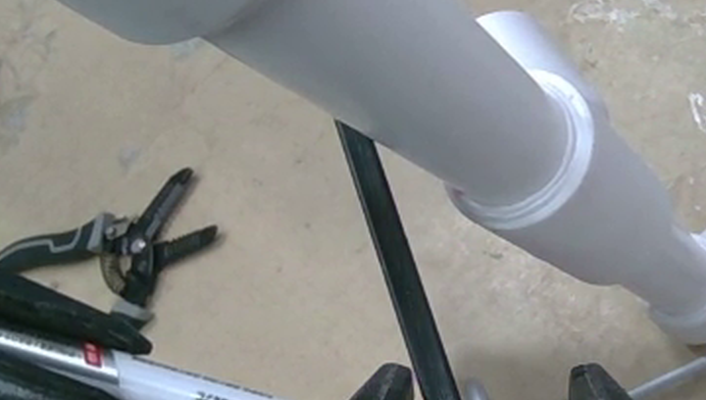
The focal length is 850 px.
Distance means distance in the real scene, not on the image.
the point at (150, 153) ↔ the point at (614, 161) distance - 37 centimetres
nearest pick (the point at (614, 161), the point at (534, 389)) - The point at (614, 161)
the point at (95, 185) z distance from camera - 52 centimetres
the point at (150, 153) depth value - 51 centimetres
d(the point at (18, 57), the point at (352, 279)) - 31 centimetres
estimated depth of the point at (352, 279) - 41 centimetres
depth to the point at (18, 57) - 60 centimetres
